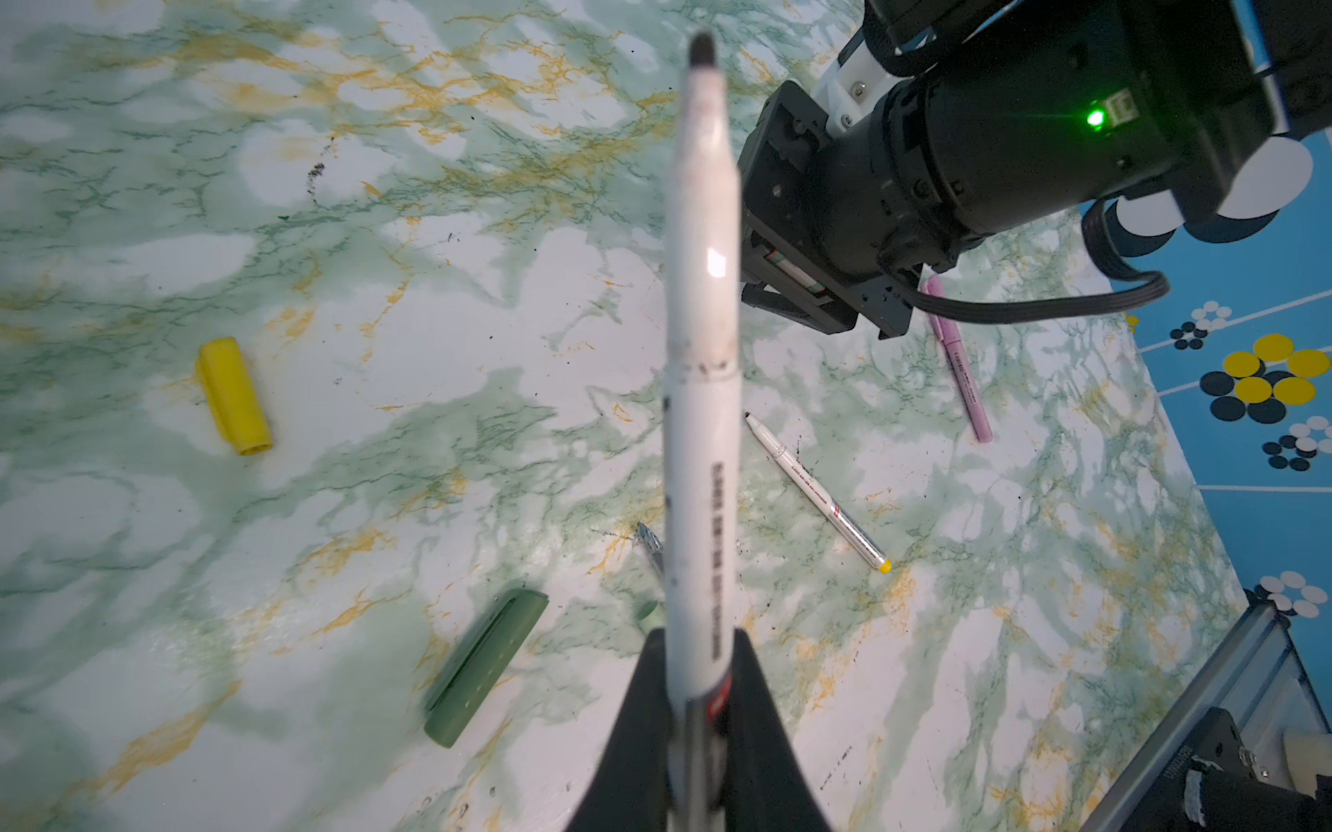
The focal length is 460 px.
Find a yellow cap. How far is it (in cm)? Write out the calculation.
Pixel: (234, 396)
Endpoints: (211, 341), (251, 453)
Span in pixels = √((251 − 211)² + (453 − 341)²) = 119 px
Physical span ≈ 4.3 cm
Distance from the camera = focal length × physical span ÷ span in pixels = 460 × 4.3 ÷ 119 = 16.6 cm
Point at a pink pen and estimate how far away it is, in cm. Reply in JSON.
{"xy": [963, 368], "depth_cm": 38.2}
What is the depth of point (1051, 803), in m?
0.307
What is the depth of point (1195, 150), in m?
0.118
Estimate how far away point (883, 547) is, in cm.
30.3
